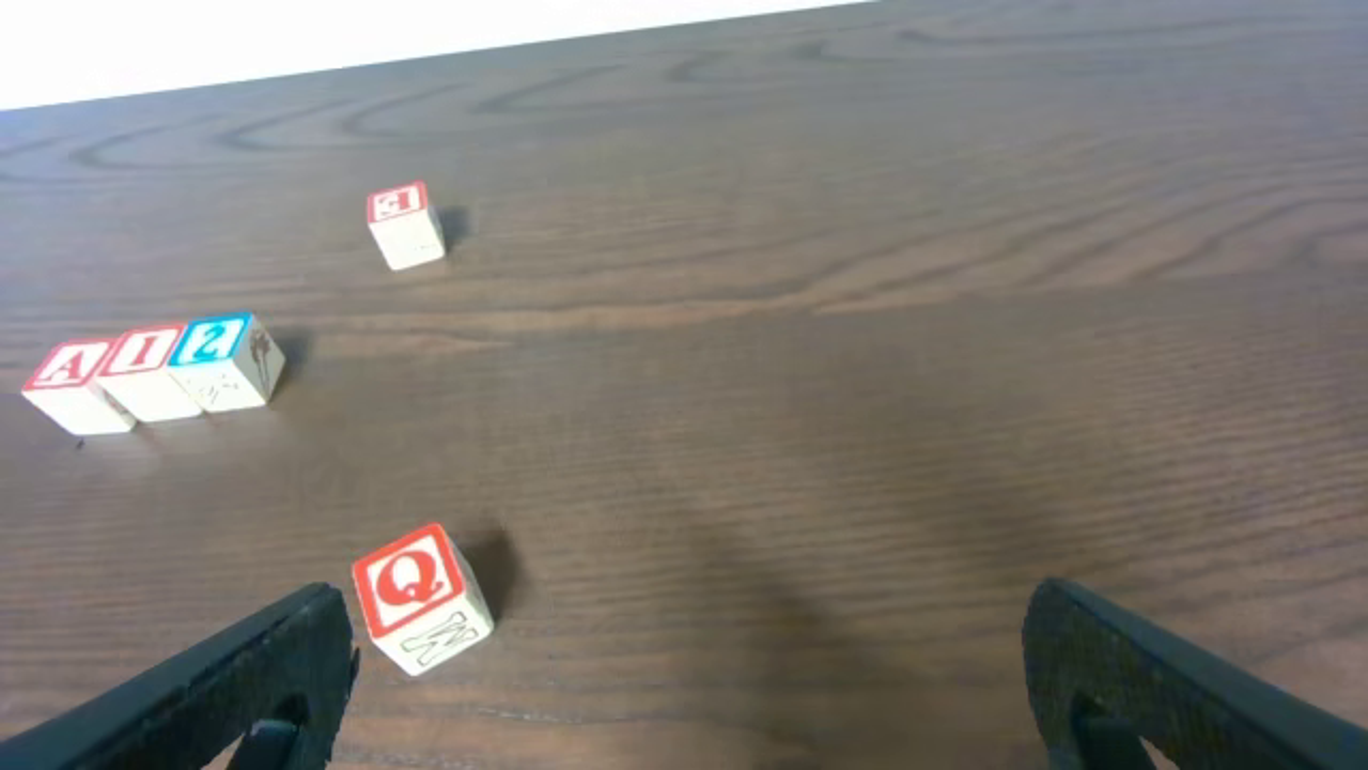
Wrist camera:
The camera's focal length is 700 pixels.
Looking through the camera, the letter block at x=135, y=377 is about 29 centimeters away.
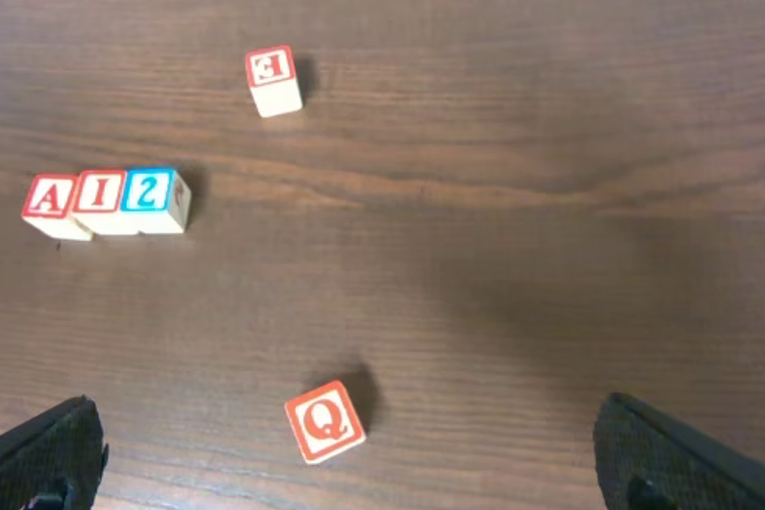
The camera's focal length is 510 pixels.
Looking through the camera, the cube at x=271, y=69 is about 33 centimeters away.
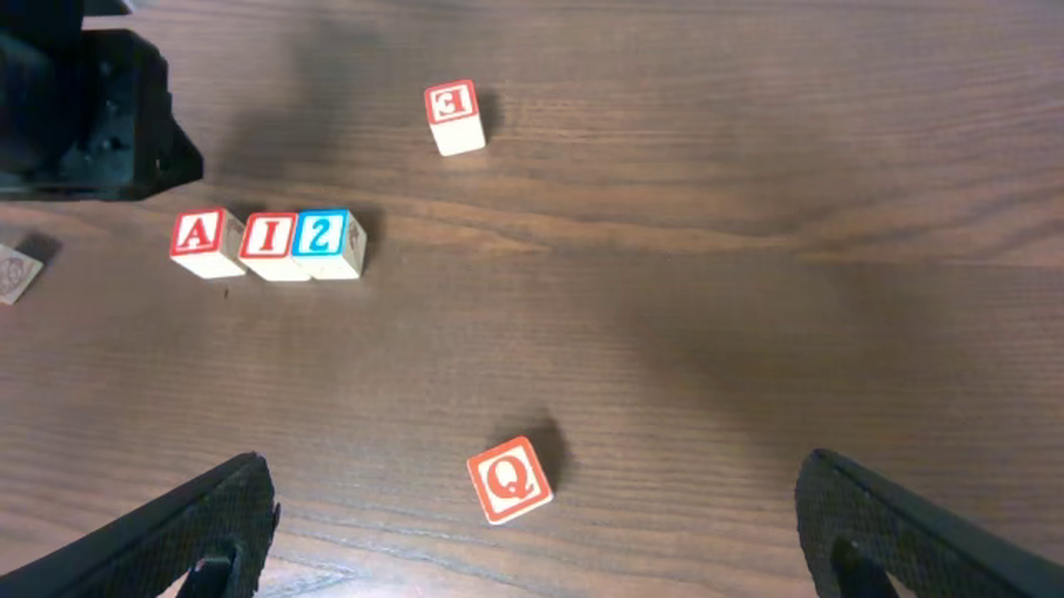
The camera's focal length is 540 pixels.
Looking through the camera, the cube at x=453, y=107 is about 33 centimeters away.
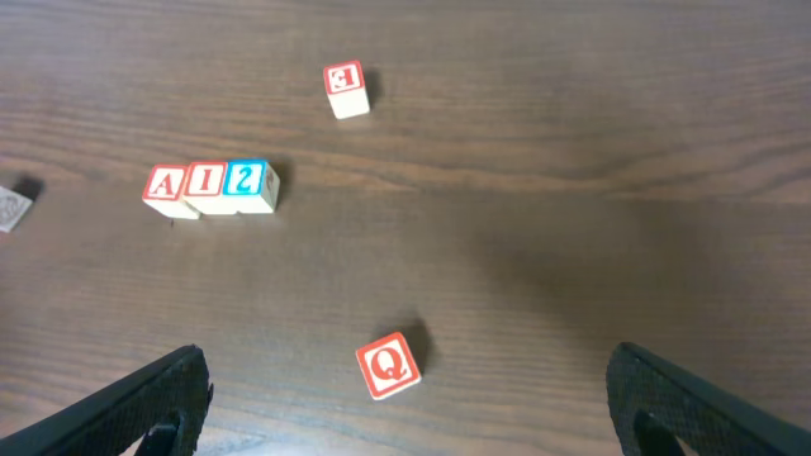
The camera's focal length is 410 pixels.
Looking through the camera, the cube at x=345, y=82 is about 32 centimeters away.
